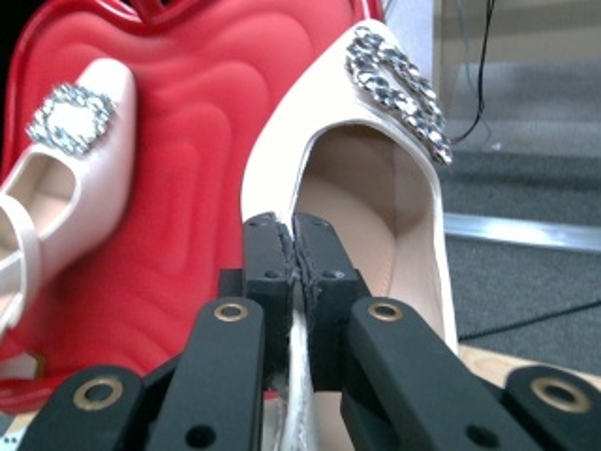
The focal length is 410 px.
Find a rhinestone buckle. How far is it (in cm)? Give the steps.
Position in the image: (68, 126)
Endpoints: (59, 149), (82, 87)
Size in the image = sqrt((82 - 59)**2 + (149 - 87)**2) = 66 px
Real size ~ 4.0 cm
Distance from the camera = focal length * real size / size in the image = 410 * 4.0 / 66 = 24.8 cm
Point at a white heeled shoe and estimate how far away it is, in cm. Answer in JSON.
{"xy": [23, 230], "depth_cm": 20.8}
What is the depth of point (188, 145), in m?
0.245
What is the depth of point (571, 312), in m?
1.068
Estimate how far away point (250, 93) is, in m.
0.229
